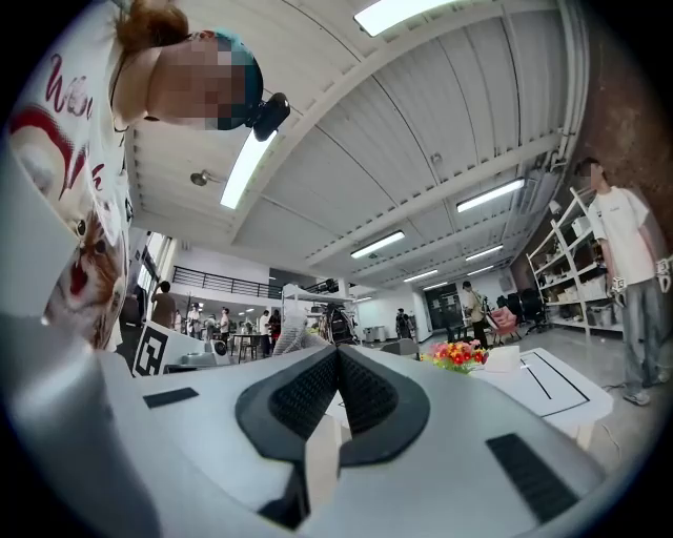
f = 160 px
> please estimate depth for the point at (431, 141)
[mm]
Roughly 1489 mm.
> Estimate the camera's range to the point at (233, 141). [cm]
I'd estimate 129.0 cm.
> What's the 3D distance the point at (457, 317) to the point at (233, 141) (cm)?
That's roughly 715.5 cm.
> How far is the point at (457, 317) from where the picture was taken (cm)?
Somewhere near 475.0 cm.
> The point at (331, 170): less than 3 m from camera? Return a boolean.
True
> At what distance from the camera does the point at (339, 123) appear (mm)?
Maybe 1321 mm.
